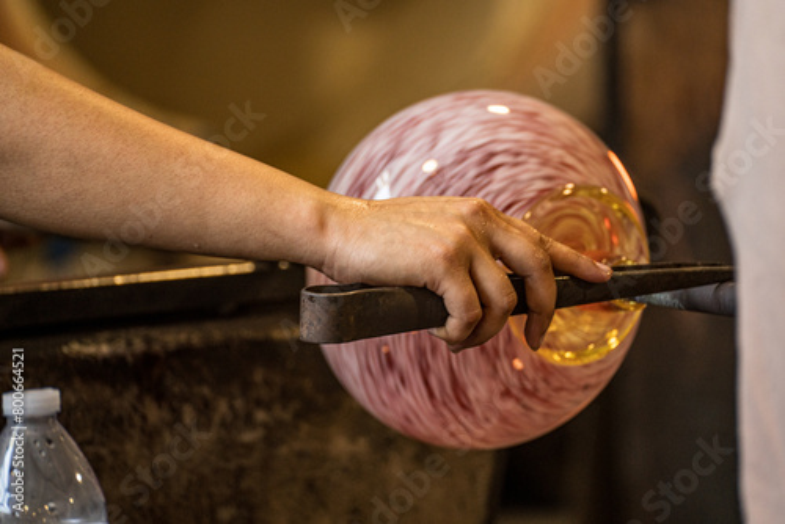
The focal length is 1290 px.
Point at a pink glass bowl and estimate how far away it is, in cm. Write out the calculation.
Pixel: (523, 189)
Endpoints: (479, 446), (514, 94)
Apparent span = sqrt((514 - 479)**2 + (446 - 94)**2) = 354 px
Actual span ~ 24.2 cm
Distance from the camera = focal length * actual span / apparent span = 1290 * 24.2 / 354 = 88.2 cm
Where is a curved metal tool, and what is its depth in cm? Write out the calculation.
Pixel: (429, 308)
Endpoints: (300, 317), (730, 276)
Apparent span = sqrt((730 - 300)**2 + (317 - 276)**2) = 432 px
Actual span ~ 23.2 cm
Distance from the camera = focal length * actual span / apparent span = 1290 * 23.2 / 432 = 69.3 cm
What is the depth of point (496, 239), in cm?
75.8
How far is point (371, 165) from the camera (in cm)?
91.0
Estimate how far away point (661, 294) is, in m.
0.809
